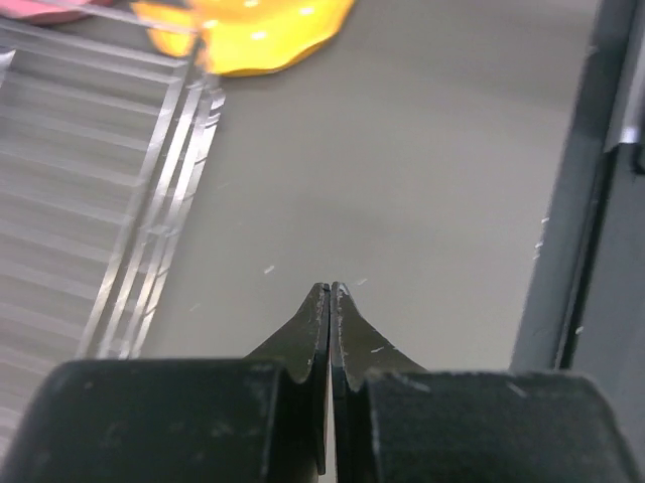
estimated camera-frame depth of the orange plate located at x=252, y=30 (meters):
0.331
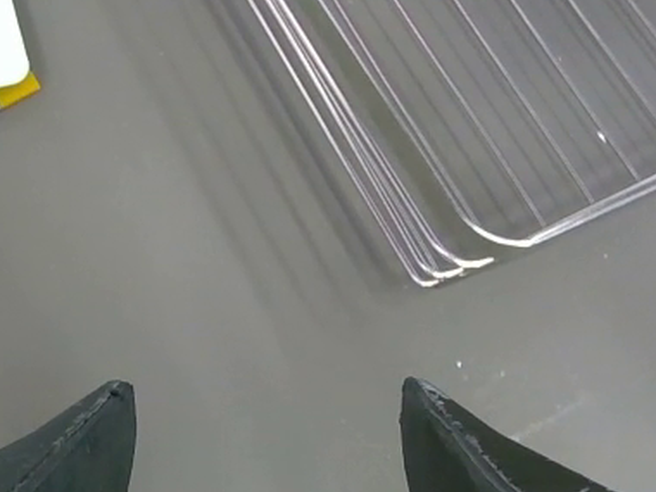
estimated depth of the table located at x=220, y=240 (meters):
0.330
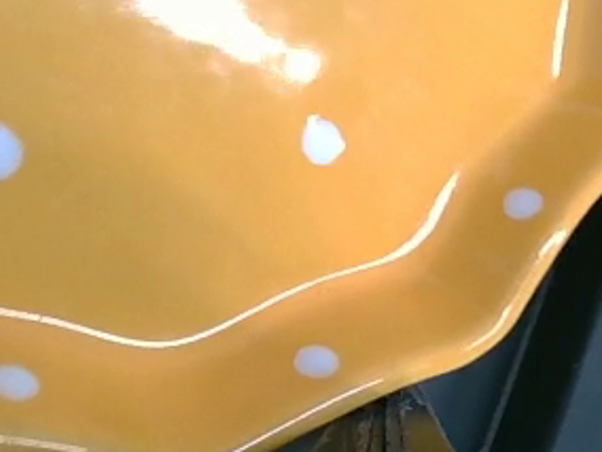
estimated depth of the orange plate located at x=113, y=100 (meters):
0.127
